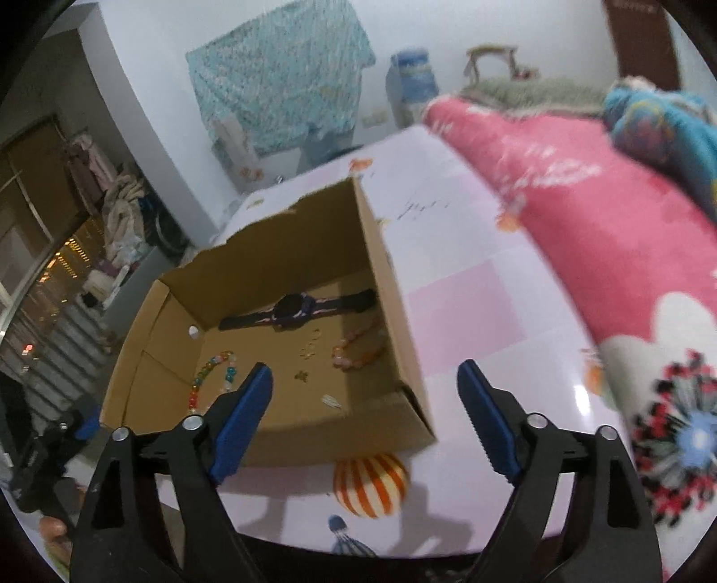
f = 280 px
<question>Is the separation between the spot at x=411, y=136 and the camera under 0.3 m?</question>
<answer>nope</answer>
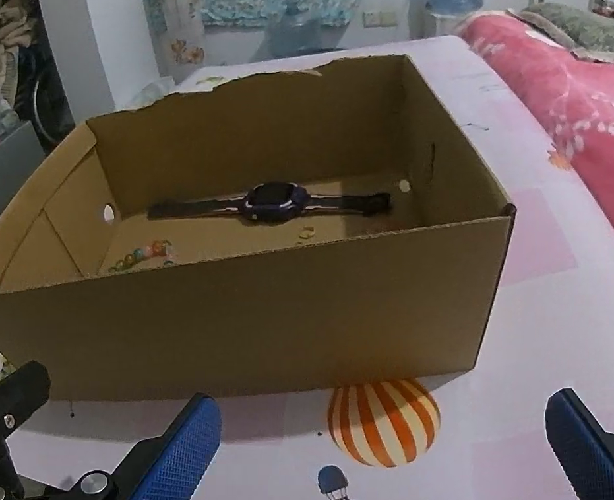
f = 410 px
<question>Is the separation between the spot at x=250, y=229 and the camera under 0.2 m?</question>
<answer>nope</answer>
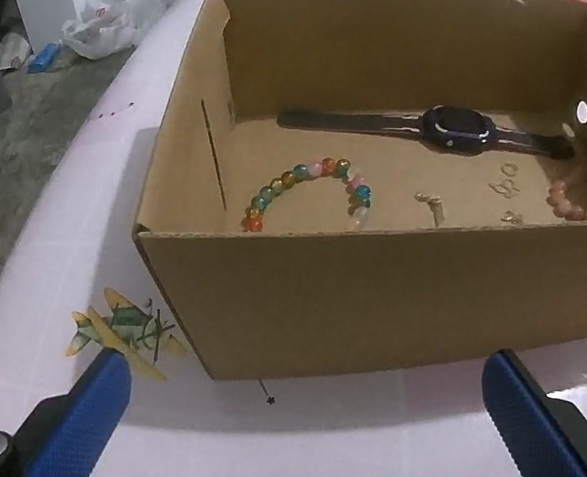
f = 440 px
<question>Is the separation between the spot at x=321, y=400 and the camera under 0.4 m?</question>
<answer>yep</answer>
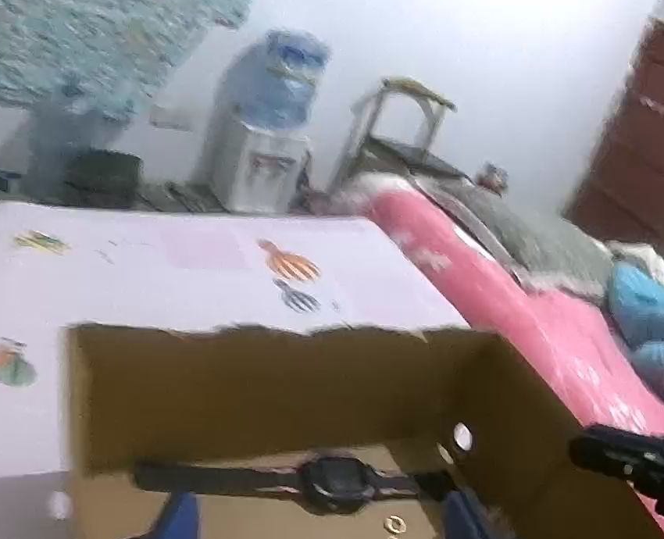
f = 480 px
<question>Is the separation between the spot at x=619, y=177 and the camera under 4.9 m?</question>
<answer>yep</answer>
